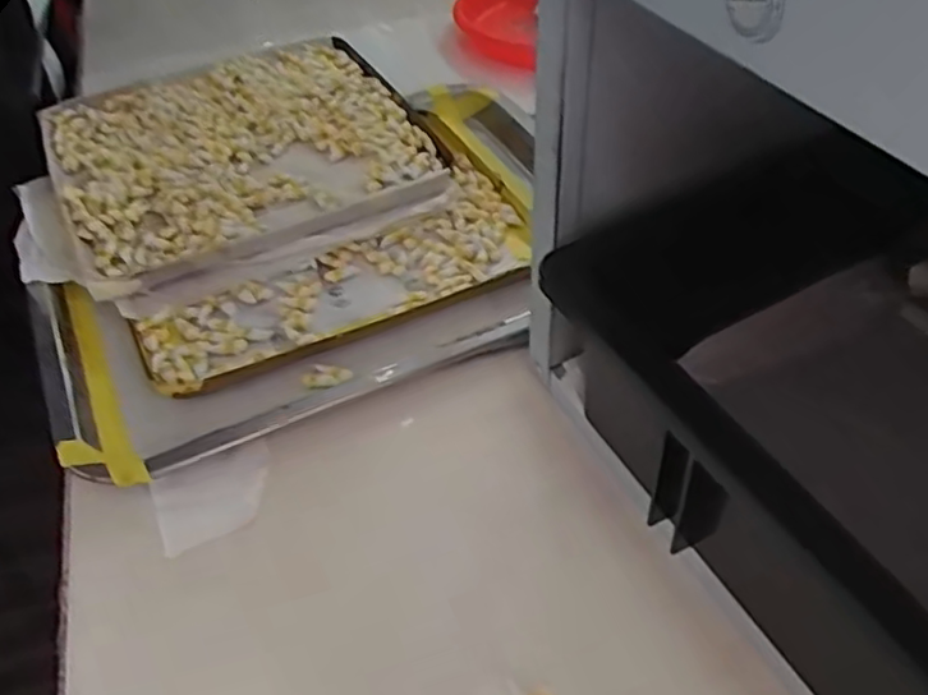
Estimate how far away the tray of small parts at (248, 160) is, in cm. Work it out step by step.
Edges: (63, 232), (416, 114)
Real size ≈ 25.3 cm
Apparent size = √((416 - 63)² + (232 - 114)²) = 372 px
Focal length ≈ 810 px
Depth = focal length · real size / apparent size = 810 · 25.3 / 372 = 55.1 cm
